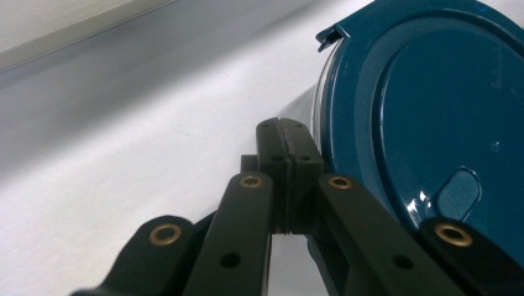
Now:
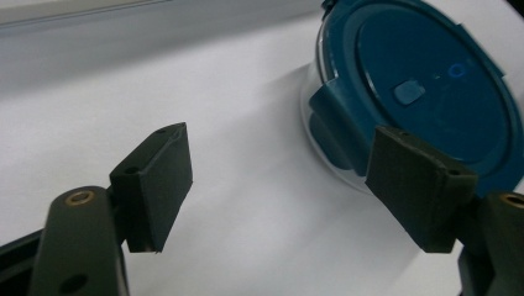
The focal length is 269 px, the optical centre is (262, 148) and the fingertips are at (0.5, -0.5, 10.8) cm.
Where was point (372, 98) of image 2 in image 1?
[406, 228]
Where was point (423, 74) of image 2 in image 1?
[478, 149]
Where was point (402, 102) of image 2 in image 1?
[451, 219]
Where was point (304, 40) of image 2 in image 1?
[300, 54]
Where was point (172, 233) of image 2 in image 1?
out of view
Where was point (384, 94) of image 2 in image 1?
[424, 215]
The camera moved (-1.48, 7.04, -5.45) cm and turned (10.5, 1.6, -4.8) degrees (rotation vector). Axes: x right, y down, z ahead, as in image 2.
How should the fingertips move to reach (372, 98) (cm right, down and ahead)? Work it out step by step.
In image 1: (406, 228)
Lens distortion: small
Without the rotation = (406, 228) rotated by (-10.5, -1.6, 4.8) degrees = (398, 296)
Parallax in y = 296 - 98 = 198 px
Pixels from centre = 296 - 148 = 148 px
Depth = (focal length * move down - pixels from centre * move ahead) / parallax = (269 * 7.04 - 148 * (-5.45)) / 198 = (1893.76 - (-806.6)) / 198 = 2700.36 / 198 = 13.6 cm
Right of the camera = (x - centre x) * depth / focal length = (372 - 262) * 13.6 / 269 = 5.6 cm
Down from the camera = (y - centre y) * depth / focal length = (98 - 148) * 13.6 / 269 = -2.5 cm
Offset = (right, down, depth) - fingertips = (5.6, -2.5, 13.6) - (0.5, -0.5, 10.8) = (5.1, -2.0, 2.8) cm
Would closing now pinch that exact spot? no
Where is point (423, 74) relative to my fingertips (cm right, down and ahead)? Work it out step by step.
In image 1: (478, 149)
Lens distortion: small
Without the rotation = (478, 149) rotated by (-10.5, -1.6, 4.8) degrees = (468, 216)
Parallax in y = 216 - 74 = 142 px
Pixels from centre = 216 - 148 = 68 px
Depth = (focal length * move down - pixels from centre * move ahead) / parallax = (269 * 7.04 - 68 * (-5.45)) / 142 = (1893.76 - (-370.6)) / 142 = 2264.36 / 142 = 15.9 cm
Right of the camera = (x - centre x) * depth / focal length = (423 - 262) * 15.9 / 269 = 9.5 cm
Down from the camera = (y - centre y) * depth / focal length = (74 - 148) * 15.9 / 269 = -4.4 cm
Offset = (right, down, depth) - fingertips = (9.5, -4.4, 15.9) - (0.5, -0.5, 10.8) = (9.0, -3.9, 5.1) cm
Would closing now pinch that exact spot? no
